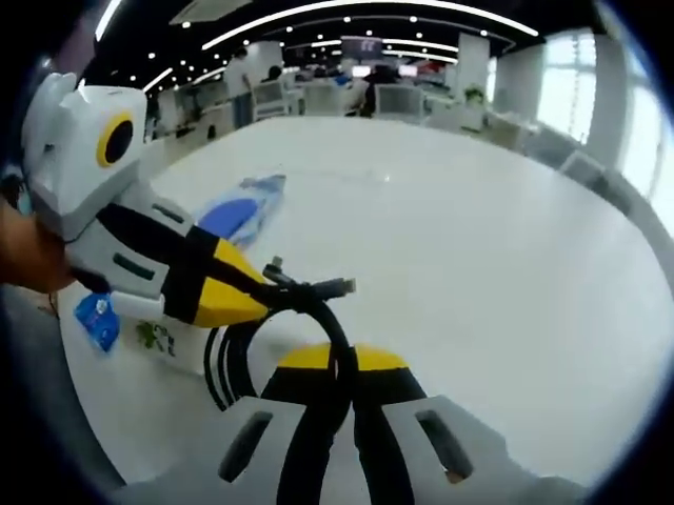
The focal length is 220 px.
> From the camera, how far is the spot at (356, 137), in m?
0.600 meters
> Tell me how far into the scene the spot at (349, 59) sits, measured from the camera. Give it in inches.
89.7 inches
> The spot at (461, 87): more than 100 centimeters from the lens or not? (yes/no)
yes
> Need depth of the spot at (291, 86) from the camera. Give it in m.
2.697 meters
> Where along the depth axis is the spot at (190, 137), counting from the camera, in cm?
384.2 centimeters
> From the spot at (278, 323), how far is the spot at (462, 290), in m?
0.182 meters
